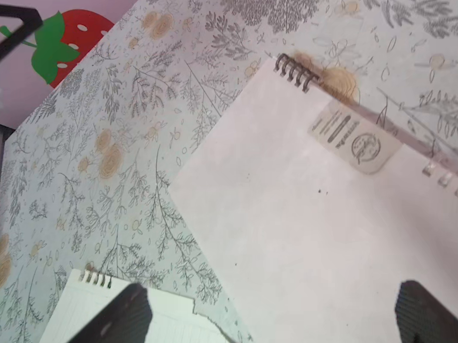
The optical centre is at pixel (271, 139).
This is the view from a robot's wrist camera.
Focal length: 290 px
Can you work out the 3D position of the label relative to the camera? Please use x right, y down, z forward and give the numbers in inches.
(2.1, -0.1, 8.6)
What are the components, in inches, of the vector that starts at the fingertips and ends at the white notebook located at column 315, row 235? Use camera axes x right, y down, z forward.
(1.2, 0.5, 4.1)
